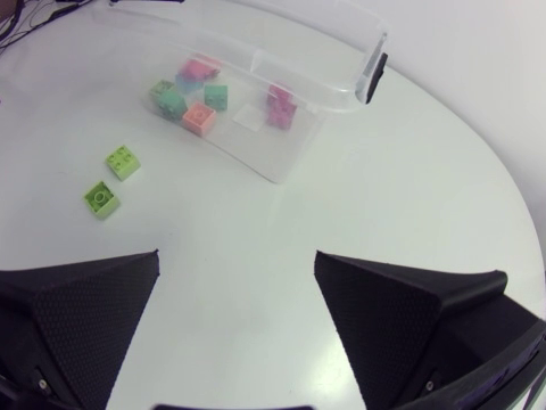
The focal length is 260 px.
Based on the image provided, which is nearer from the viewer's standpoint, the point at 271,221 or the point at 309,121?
the point at 271,221

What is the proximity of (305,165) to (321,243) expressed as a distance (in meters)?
0.10

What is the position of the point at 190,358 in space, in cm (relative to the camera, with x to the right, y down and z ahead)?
(-7.7, 15.5, 21.7)

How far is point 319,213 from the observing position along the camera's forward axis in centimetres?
30.4

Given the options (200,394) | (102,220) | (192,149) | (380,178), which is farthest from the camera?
(380,178)

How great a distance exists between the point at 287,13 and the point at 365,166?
1.429 feet

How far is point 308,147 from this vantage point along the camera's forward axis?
0.34m

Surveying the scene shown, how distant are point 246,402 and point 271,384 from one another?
3.3 centimetres

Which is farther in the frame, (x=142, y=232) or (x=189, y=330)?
(x=142, y=232)

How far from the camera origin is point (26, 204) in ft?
0.77

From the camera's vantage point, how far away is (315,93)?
146 millimetres

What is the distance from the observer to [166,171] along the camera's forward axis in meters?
0.29

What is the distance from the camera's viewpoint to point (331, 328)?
0.832 feet

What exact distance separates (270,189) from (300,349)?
0.604ft

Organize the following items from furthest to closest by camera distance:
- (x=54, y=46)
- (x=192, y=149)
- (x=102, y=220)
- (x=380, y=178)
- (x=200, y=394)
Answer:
(x=54, y=46)
(x=380, y=178)
(x=192, y=149)
(x=102, y=220)
(x=200, y=394)

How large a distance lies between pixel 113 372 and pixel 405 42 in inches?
25.00

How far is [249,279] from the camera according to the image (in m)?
0.26

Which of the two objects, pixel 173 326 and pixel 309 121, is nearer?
pixel 173 326

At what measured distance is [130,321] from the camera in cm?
7.3

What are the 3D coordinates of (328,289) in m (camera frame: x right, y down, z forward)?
(0.023, 0.034, 0.099)

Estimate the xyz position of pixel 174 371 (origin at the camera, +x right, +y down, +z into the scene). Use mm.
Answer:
(-92, 170, 208)

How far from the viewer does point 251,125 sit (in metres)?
0.34

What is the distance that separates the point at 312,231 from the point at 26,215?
1.235 feet
